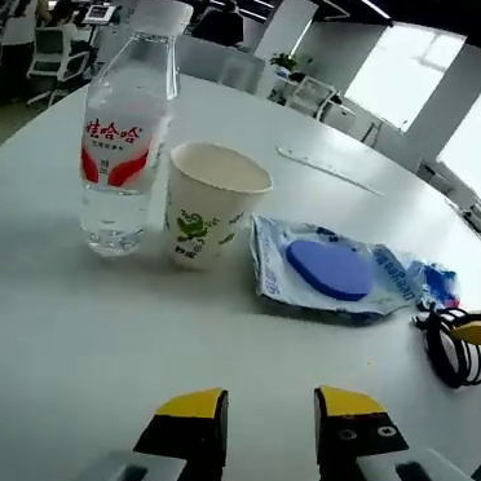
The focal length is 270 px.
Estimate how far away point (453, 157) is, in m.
2.313
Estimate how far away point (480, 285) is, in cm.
58.0
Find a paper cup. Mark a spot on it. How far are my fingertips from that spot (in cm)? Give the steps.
Where the fingertips would meet: at (266, 376), depth ≈ 12.4 cm
Paper cup: at (207, 204), depth ≈ 16.3 cm
Ahead = object depth − fingertip depth = 16.3 − 12.4 = 3.9 cm
Right of the fingertips ≈ -3.7 cm
Down from the fingertips ≈ -9.1 cm
Straight-line distance = √(ahead² + right² + down²) = √(3.9² + (-3.7)² + (-9.1)²) = 10.6 cm
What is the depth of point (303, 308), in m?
0.236
